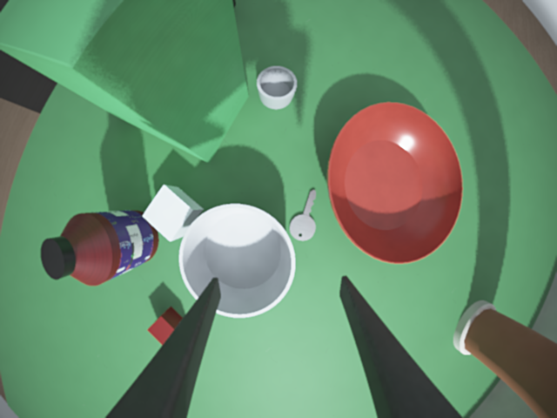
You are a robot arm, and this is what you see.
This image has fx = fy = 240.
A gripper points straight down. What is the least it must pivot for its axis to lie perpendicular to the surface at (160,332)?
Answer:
approximately 0°
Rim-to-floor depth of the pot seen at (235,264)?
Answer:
approximately 51 millimetres
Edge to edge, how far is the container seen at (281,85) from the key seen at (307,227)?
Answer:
approximately 96 millimetres
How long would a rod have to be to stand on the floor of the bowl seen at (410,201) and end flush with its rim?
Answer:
approximately 43 millimetres
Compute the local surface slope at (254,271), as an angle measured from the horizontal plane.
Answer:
approximately 0°
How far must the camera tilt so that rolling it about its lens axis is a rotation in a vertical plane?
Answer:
approximately 87°
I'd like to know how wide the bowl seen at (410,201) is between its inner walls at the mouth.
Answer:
approximately 157 millimetres
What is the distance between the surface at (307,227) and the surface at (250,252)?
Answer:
approximately 65 millimetres
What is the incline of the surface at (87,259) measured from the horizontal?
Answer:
approximately 55°
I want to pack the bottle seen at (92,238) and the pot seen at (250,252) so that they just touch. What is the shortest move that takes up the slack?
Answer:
approximately 46 millimetres
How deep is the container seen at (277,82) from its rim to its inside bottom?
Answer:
approximately 25 millimetres
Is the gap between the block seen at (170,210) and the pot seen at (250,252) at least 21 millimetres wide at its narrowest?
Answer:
no
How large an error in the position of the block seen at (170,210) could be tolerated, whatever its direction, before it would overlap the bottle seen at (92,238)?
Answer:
approximately 10 millimetres
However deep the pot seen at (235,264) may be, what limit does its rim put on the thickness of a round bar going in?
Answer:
approximately 94 millimetres
